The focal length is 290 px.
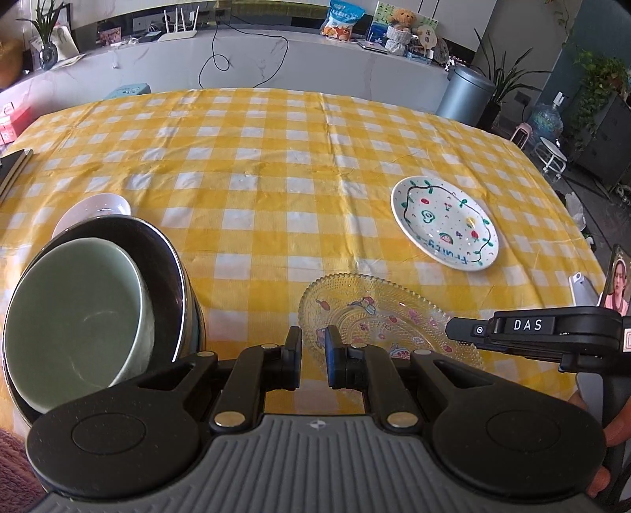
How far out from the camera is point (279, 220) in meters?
0.284

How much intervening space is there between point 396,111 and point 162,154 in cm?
42.3

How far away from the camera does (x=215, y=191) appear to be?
0.963 feet

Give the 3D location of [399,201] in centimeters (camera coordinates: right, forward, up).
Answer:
(9.3, 31.8, 7.0)

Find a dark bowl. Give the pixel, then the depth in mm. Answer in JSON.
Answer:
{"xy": [174, 276], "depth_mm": 127}

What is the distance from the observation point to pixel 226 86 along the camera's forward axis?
127.1 cm

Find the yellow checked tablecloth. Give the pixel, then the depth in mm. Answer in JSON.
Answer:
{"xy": [276, 158], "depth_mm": 342}

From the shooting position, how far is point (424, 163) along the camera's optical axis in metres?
0.401

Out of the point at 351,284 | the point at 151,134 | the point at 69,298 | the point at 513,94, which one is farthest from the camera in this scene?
the point at 513,94

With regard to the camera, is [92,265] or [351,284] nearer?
[92,265]

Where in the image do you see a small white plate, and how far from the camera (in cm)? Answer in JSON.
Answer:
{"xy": [95, 209], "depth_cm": 24.4}

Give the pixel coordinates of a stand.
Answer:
(582, 292)

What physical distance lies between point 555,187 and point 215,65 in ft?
7.368

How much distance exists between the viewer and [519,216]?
1.255 ft

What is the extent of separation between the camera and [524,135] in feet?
4.458

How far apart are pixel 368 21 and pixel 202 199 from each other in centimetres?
167.1

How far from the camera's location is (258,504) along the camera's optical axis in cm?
3.6

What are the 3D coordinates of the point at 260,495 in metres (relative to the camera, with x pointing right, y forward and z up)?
(-0.010, 0.038, -0.039)

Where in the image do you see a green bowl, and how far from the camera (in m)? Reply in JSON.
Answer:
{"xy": [75, 324], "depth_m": 0.133}

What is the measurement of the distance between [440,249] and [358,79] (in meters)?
1.415

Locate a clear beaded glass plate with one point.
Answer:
(379, 312)

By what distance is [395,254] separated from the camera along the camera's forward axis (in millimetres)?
285

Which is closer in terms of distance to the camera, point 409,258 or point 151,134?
point 409,258
